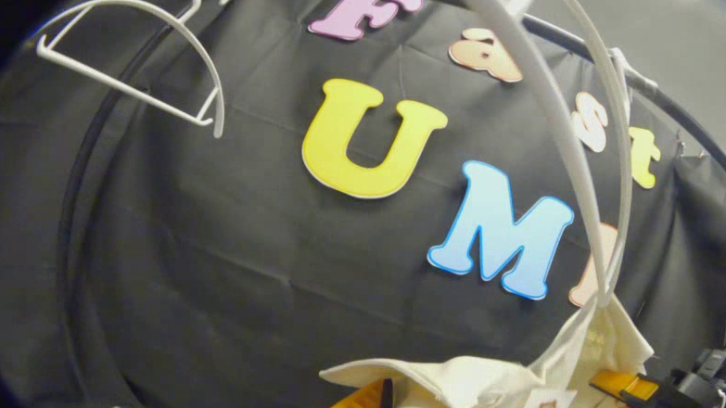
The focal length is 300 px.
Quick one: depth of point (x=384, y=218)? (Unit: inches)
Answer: 15.0 inches, roughly.
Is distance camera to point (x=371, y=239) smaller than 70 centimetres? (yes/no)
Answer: Yes
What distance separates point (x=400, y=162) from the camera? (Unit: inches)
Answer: Maybe 15.2 inches.
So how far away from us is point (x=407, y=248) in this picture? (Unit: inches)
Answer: Depth: 15.1 inches.
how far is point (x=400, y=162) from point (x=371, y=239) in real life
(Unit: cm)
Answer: I'd say 12.1 centimetres.
